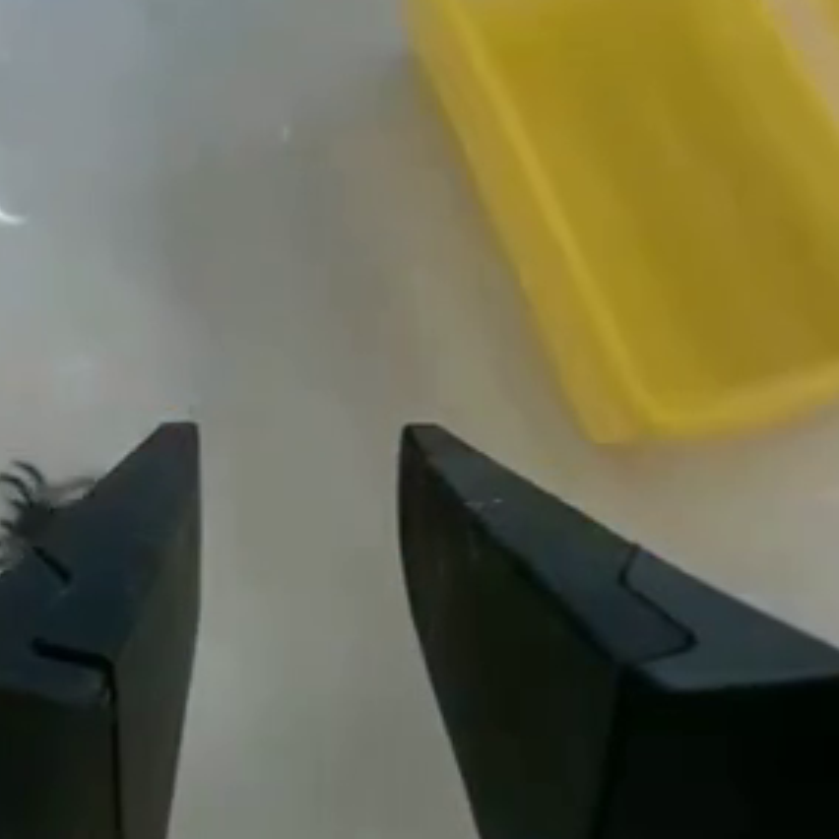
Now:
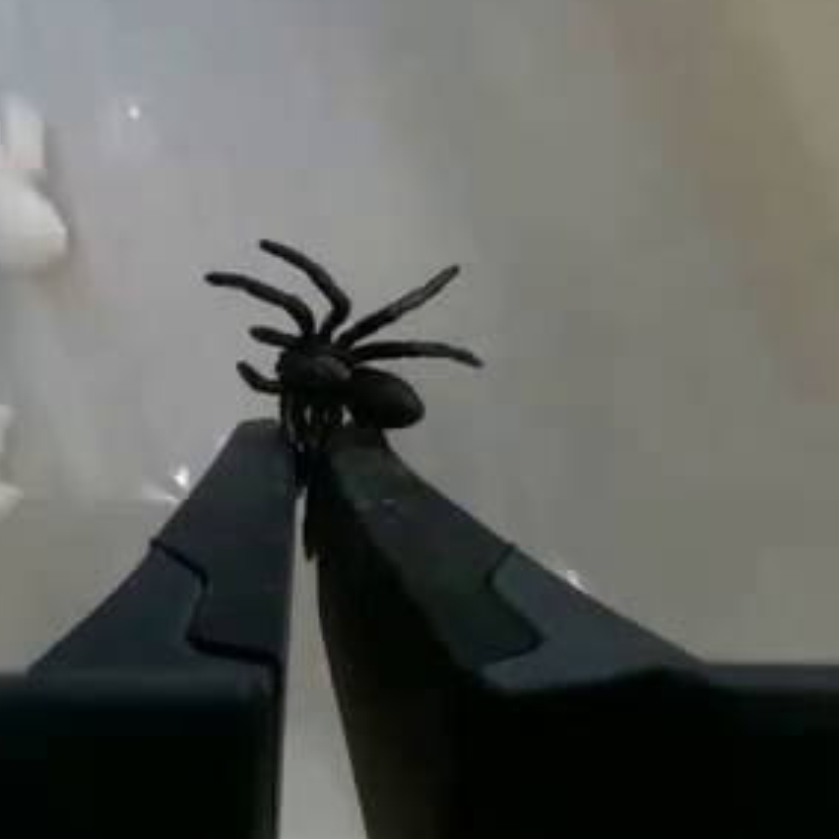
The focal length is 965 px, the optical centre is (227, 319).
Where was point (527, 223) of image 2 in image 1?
[232, 358]
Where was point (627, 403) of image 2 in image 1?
[279, 471]
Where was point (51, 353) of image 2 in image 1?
out of view
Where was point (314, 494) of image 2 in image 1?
on the gripper
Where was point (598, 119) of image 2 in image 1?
[283, 302]
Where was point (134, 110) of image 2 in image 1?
[3, 271]
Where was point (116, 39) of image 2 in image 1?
[0, 228]
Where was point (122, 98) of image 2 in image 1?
out of view
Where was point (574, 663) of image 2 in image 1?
on the gripper
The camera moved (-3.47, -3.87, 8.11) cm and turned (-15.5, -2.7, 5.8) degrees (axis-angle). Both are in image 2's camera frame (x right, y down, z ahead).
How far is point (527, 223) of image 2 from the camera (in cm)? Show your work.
Match in image 1: (232, 358)
Lens distortion: small
Without the rotation = (232, 358) rotated by (15.5, 2.7, -5.8) degrees = (269, 90)
Shift in x = 269 - 527 = -258 px
Pixels from centre = 269 - 227 = 42 px
Depth = (focal length * move right - pixels from centre * move ahead) / shift = (965 * (-3.47) - 42 * 8.11) / (-258) = (-3348.55 - 340.62) / (-258) = -3689.17 / (-258) = 14.3 cm
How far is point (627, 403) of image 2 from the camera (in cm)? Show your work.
Match in image 1: (279, 471)
Lens distortion: small
Without the rotation = (279, 471) rotated by (15.5, 2.7, -5.8) degrees = (326, 200)
Shift in x = 326 - 627 = -301 px
Pixels from centre = 326 - 227 = 99 px
Depth = (focal length * move right - pixels from centre * move ahead) / shift = (965 * (-3.47) - 99 * 8.11) / (-301) = (-3348.55 - 802.89) / (-301) = -4151.44 / (-301) = 13.8 cm
